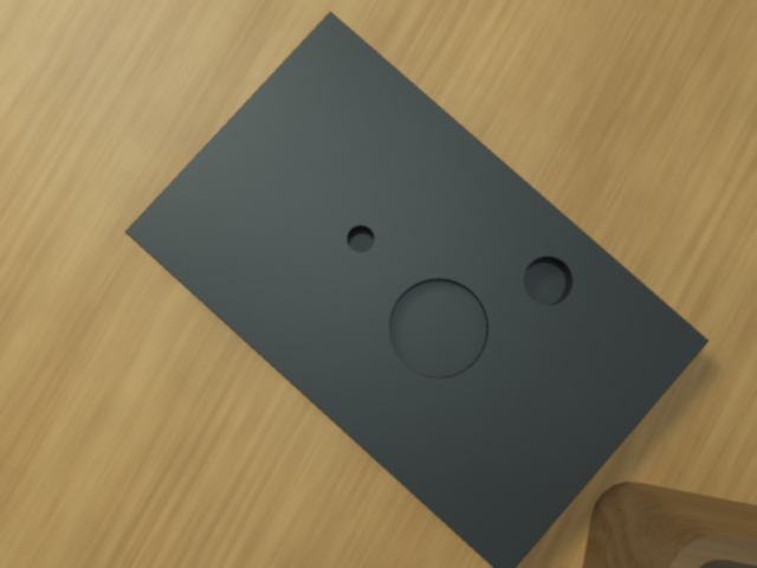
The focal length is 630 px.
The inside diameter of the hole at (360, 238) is 11 mm.
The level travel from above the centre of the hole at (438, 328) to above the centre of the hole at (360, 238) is 48 mm.
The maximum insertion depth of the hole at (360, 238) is 11 mm.
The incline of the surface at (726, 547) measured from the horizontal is 0 degrees.
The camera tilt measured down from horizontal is 86 degrees.
